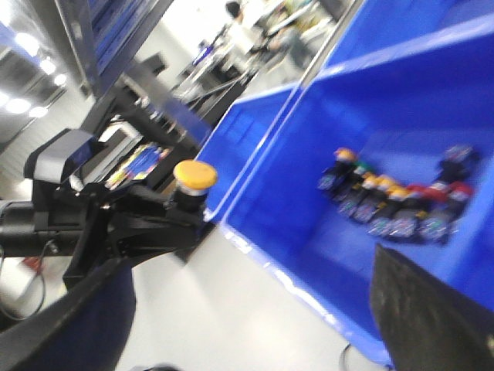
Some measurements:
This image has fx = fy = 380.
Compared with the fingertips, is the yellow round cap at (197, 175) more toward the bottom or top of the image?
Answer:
Top
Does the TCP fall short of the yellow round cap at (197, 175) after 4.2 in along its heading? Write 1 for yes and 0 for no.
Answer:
1
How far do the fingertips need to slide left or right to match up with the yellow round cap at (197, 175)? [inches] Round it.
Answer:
Left 2 in
